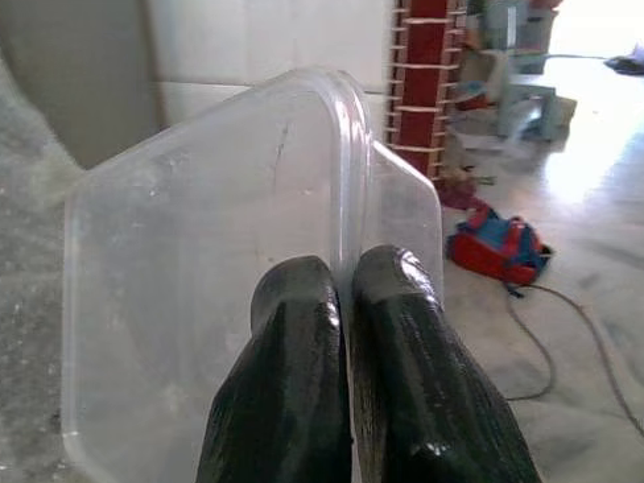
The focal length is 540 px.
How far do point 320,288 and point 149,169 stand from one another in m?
0.116

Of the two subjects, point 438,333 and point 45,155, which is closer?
point 438,333

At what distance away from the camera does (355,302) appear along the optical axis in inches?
3.54

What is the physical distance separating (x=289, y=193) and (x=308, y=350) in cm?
8.2

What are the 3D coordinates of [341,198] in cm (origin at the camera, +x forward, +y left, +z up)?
(10.4, -0.4, 0.8)

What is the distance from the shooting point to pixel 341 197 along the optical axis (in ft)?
0.340

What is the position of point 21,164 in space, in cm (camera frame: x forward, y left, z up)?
(34.1, 19.5, 5.0)

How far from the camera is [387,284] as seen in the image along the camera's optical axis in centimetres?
8.3

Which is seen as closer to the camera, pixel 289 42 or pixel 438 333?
pixel 438 333

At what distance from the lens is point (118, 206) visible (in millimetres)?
197

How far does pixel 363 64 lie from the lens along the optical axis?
603 mm

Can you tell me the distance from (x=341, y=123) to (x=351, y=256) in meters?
0.027

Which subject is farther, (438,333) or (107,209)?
(107,209)

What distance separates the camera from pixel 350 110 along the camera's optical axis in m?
0.107

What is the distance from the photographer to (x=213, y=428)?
0.064 meters

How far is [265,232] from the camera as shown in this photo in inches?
6.19

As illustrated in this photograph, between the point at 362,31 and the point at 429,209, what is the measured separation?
48.9 cm
